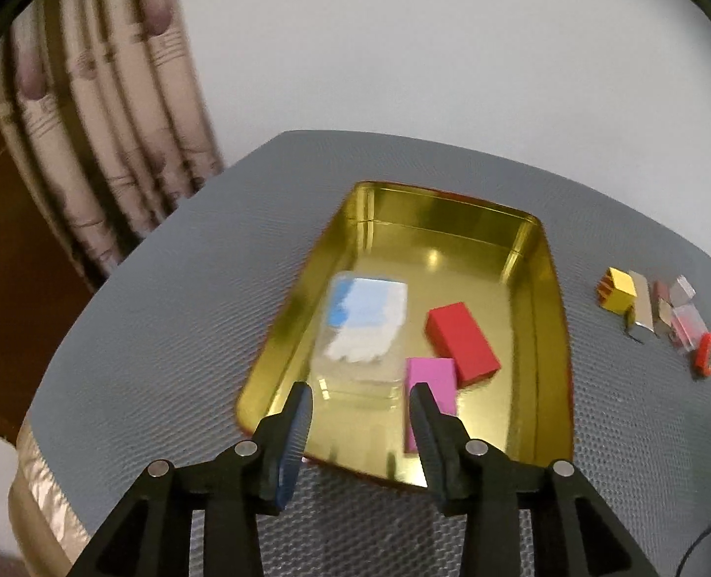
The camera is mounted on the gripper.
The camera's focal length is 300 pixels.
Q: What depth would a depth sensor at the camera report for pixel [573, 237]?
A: It's 354 millimeters away.
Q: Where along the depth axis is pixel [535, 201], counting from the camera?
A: The camera is 413 millimeters from pixel [535, 201].
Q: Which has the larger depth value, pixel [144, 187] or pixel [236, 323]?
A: Pixel [144, 187] is more distant.
